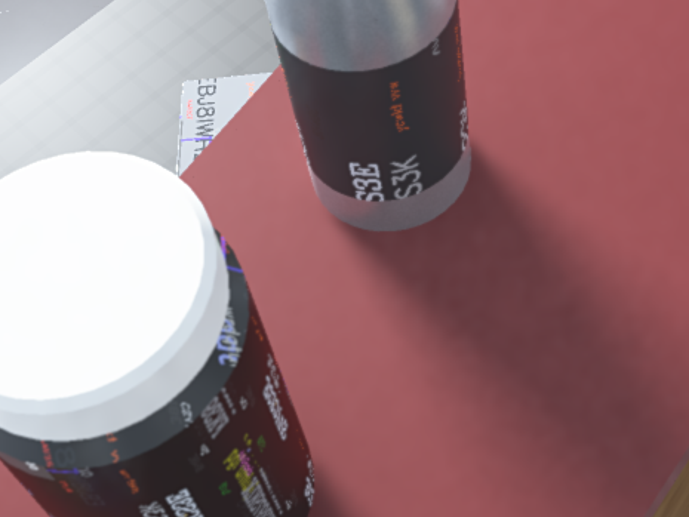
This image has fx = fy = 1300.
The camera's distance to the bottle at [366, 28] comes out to 0.296 meters.
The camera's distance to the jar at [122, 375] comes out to 0.223 meters.
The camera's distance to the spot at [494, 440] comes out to 0.326 meters.
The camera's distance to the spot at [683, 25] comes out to 0.389 meters.
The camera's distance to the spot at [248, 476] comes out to 0.271 meters.
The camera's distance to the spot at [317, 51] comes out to 0.304 meters.
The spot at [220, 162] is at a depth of 0.385 meters.
